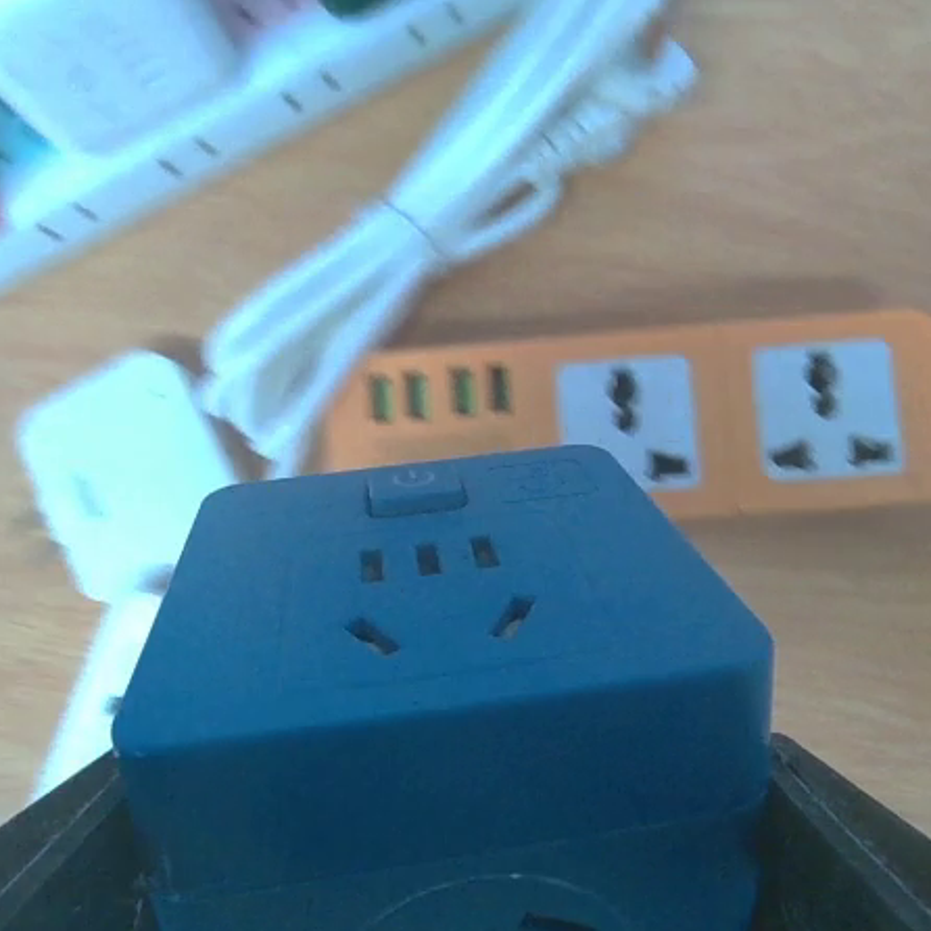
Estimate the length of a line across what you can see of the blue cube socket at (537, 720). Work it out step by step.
Real size: about 5.6 cm
Opposite edges: (117, 720), (767, 720)
Size in the image = 767 - 117 = 650 px
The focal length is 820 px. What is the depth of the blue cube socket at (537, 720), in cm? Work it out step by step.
Distance = focal length * real size / size in the image = 820 * 5.6 / 650 = 7.1 cm
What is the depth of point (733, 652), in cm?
7.1
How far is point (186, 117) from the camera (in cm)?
23.2
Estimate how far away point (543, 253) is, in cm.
24.8
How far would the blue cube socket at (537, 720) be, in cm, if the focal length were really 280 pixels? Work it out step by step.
Distance = focal length * real size / size in the image = 280 * 5.6 / 650 = 2.4 cm
